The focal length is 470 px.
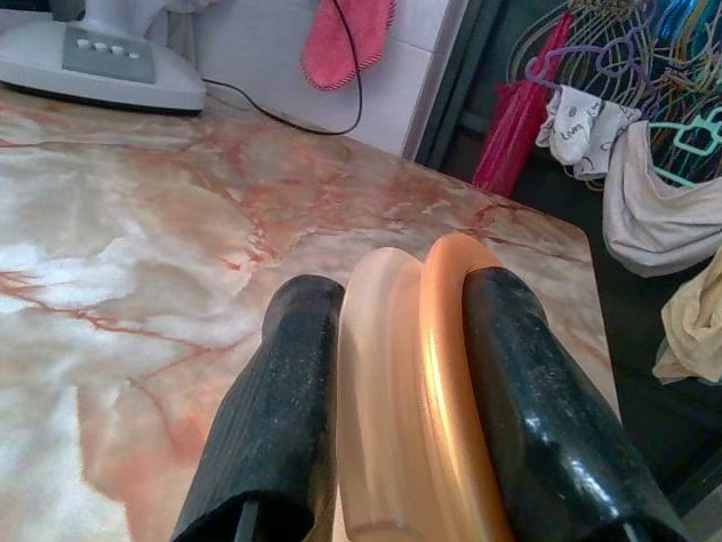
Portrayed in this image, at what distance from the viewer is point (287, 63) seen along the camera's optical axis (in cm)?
82.0

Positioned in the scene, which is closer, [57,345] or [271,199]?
[57,345]

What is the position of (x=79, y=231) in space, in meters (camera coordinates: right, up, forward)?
(-0.199, 0.028, 0.328)

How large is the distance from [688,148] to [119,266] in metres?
0.73

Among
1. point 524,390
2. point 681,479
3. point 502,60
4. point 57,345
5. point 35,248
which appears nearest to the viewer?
point 524,390

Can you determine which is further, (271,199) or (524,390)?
(271,199)

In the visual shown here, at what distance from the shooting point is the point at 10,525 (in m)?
0.17

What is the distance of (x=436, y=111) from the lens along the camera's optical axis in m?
0.85

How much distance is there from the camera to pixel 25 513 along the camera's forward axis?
0.567 ft

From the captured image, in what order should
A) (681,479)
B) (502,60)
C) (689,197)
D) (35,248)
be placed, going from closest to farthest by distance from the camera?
1. (35,248)
2. (689,197)
3. (502,60)
4. (681,479)

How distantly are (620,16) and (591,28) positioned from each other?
4.2 centimetres

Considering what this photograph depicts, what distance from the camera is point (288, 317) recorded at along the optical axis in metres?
0.08

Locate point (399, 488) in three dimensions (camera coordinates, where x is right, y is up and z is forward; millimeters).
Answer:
(6, -31, 66)

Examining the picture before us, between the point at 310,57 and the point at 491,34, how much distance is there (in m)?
0.32

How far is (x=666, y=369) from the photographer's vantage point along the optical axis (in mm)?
623

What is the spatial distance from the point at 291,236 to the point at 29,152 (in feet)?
0.79

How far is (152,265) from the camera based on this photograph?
318 mm

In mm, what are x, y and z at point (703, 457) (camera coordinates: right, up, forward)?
(682, -372, 903)

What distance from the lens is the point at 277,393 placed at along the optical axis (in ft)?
0.21

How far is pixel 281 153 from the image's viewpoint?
1.920ft

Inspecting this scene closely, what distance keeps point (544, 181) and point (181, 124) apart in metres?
0.59

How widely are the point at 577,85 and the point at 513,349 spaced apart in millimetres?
756

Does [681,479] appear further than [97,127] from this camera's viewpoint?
Yes
